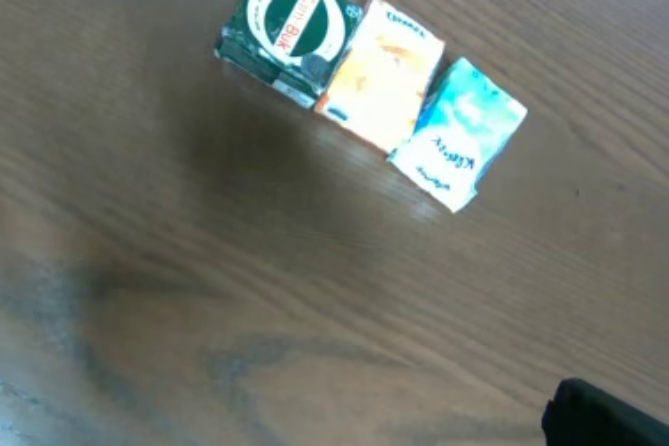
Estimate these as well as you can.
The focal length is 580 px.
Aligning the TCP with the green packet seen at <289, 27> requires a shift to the right.
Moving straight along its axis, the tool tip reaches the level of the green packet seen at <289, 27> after 24.8 cm.
